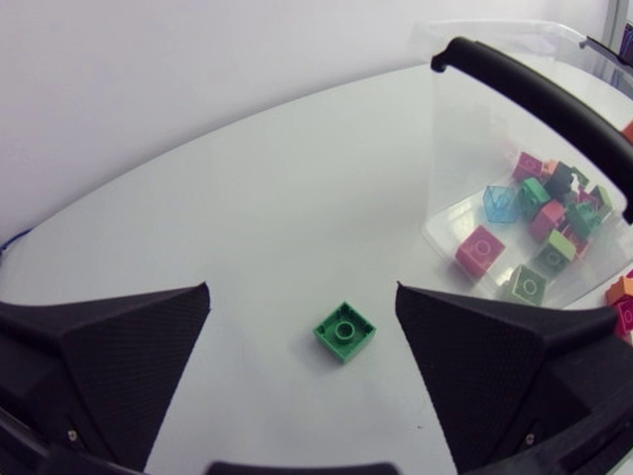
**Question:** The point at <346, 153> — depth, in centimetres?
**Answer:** 33.8 centimetres

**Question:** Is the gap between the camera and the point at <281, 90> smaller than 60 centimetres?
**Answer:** yes

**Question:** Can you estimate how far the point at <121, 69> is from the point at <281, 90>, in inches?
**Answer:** 9.4 inches

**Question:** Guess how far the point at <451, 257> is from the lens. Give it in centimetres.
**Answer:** 24.7 centimetres

